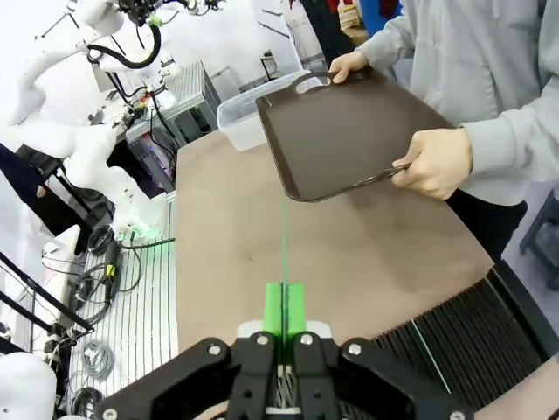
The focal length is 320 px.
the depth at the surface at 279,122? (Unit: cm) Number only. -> 62.0
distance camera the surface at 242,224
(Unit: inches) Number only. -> 28.4
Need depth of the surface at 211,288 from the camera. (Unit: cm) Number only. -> 63.0
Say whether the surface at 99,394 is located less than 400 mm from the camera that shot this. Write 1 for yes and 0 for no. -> 0
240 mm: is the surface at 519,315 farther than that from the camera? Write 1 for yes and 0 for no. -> 1
